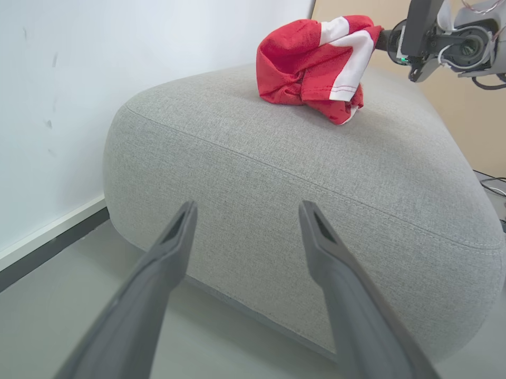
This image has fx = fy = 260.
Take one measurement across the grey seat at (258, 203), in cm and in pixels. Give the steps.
Real size ≈ 50.6 cm
Opposite edges: (104, 191), (499, 224)
Size in pixels = √((499 - 104)² + (224 - 191)²) = 396 px
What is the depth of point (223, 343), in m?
0.42
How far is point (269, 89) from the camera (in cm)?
35.3
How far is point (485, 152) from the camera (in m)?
1.22
